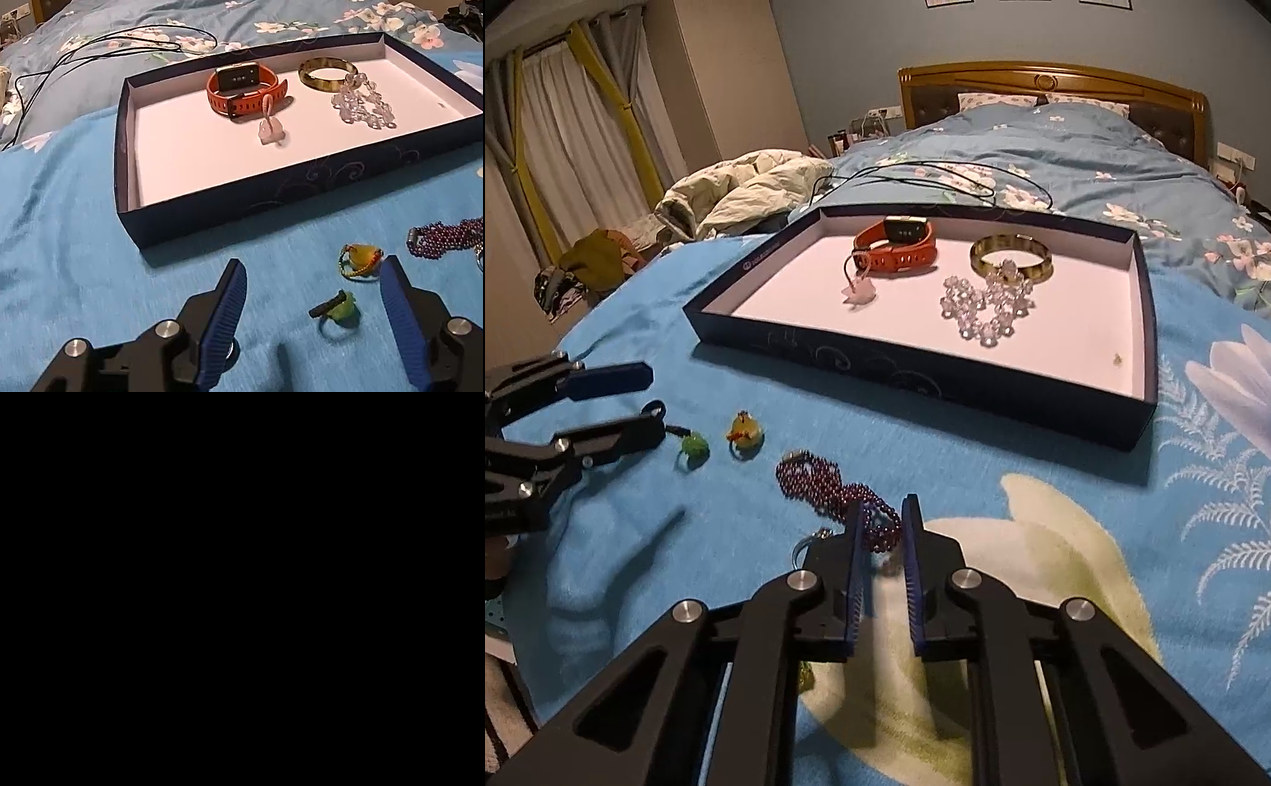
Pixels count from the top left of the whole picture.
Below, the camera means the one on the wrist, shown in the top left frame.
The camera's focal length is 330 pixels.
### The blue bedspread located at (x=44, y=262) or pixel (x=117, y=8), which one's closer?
The blue bedspread located at (x=44, y=262).

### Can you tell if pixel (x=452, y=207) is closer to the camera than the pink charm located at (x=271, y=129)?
Yep.

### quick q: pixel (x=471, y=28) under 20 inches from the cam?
Nope.

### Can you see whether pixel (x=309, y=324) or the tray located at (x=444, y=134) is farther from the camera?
The tray located at (x=444, y=134).

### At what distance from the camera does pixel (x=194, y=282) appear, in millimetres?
Approximately 173 millimetres.

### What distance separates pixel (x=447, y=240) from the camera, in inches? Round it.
Approximately 6 inches.

